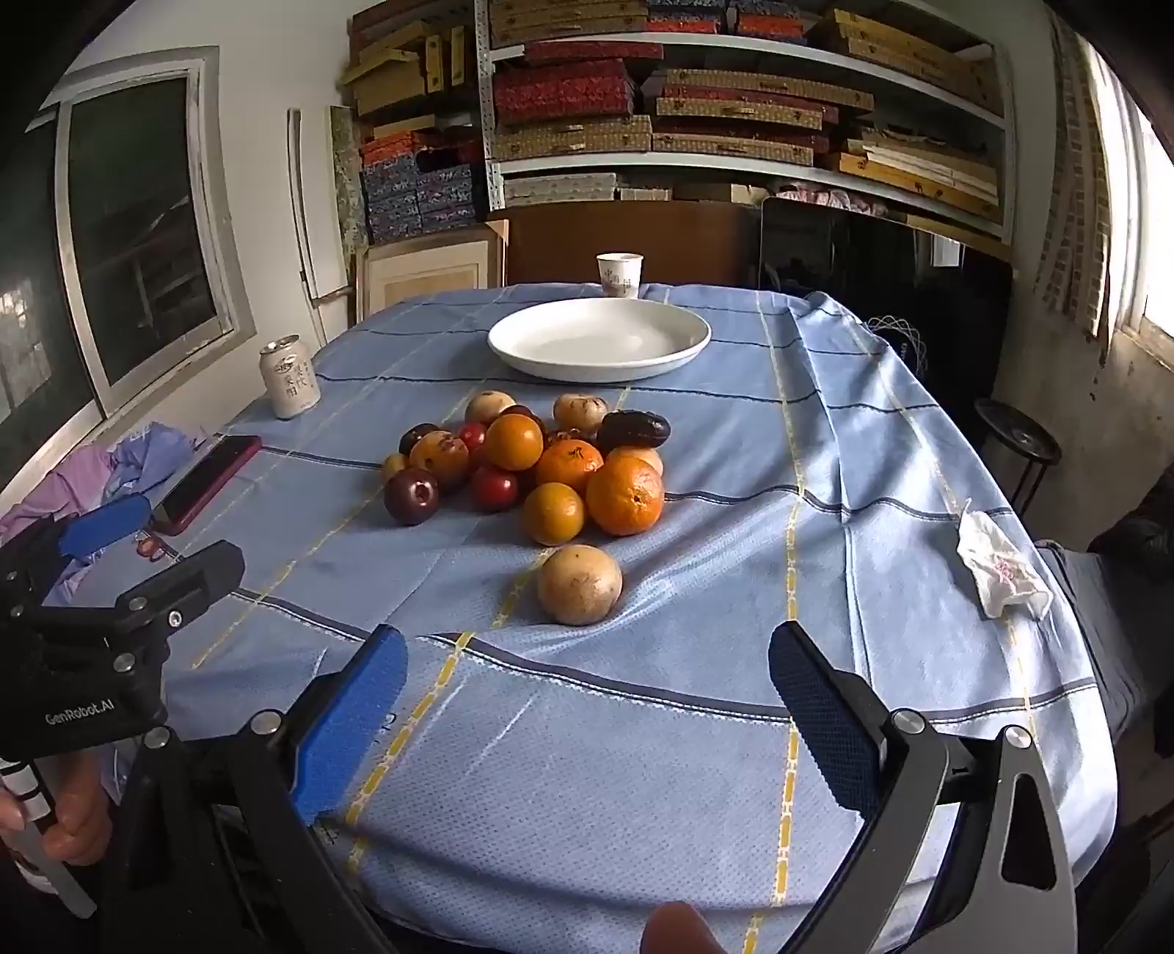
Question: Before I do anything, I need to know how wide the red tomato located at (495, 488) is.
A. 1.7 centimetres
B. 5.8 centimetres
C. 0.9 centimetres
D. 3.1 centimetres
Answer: D

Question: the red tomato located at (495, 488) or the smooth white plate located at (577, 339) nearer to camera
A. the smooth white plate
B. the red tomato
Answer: B

